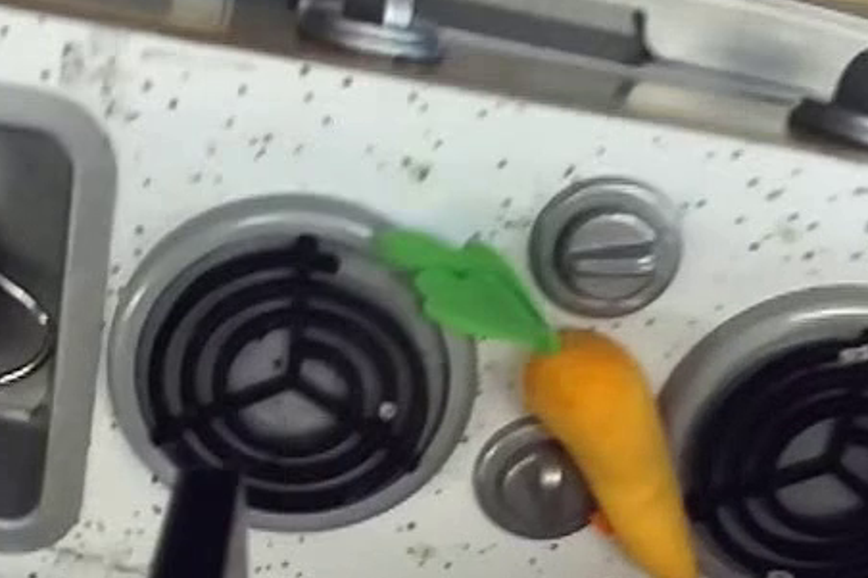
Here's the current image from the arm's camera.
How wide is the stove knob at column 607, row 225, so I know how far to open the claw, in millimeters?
I'd say 52 millimeters.
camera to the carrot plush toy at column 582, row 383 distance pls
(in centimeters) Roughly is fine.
Estimated at 48 centimeters.
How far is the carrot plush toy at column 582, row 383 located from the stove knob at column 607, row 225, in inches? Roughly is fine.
Straight line: 2 inches.
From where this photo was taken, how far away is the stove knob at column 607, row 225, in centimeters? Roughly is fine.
49 centimeters, roughly.
